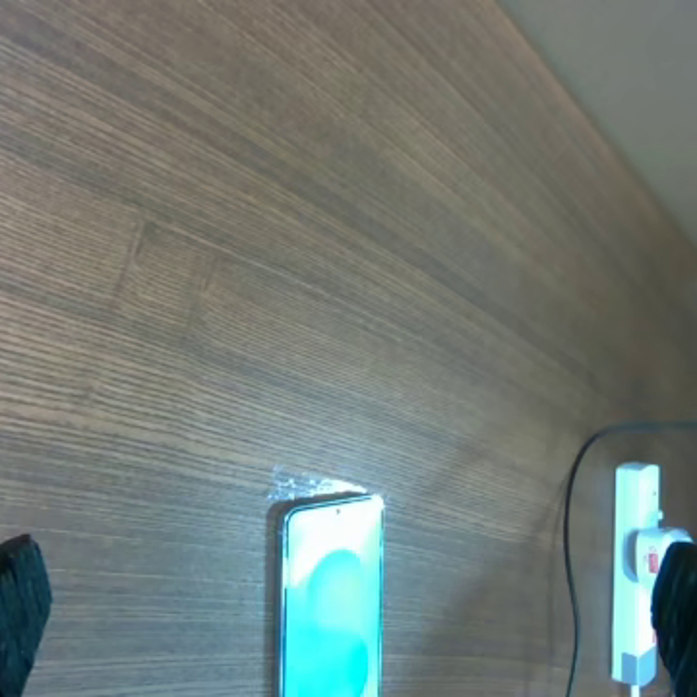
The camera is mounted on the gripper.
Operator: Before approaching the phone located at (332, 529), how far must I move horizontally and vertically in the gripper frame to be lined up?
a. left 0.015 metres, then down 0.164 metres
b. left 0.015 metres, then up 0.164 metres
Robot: a.
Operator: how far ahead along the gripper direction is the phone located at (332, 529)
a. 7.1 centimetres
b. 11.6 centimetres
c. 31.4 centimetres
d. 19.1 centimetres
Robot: d.
